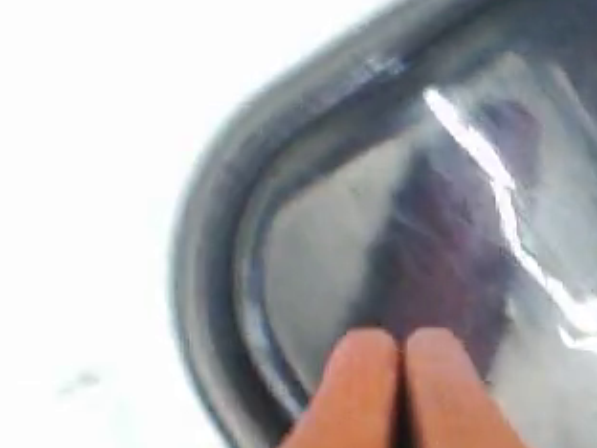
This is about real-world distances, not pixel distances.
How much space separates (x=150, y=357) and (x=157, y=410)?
0.47 inches

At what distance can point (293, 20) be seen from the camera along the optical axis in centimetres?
22.9

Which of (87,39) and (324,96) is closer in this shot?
(324,96)

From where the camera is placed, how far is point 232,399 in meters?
0.157

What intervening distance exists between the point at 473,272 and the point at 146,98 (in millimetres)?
87

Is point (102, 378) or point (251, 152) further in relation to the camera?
point (102, 378)

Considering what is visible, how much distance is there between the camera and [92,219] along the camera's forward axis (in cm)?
21.9

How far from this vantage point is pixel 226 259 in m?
0.160

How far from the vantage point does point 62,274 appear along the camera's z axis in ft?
0.714

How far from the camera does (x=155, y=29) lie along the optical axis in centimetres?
22.4

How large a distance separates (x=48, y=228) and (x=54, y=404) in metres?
0.038

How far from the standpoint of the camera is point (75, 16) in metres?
0.222

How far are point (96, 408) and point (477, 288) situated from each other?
0.089m

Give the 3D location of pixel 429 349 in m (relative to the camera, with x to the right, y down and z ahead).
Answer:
(0.015, 0.014, 0.109)

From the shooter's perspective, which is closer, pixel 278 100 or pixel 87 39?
pixel 278 100

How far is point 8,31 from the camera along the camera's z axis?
219 mm

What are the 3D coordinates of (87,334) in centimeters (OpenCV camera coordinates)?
(-4.6, 2.4, 21.8)

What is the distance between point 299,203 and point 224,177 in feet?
0.180

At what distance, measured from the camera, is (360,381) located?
102 mm

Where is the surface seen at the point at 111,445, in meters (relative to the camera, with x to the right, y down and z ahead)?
(-0.040, 0.048, 0.217)

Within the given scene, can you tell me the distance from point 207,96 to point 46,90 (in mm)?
36
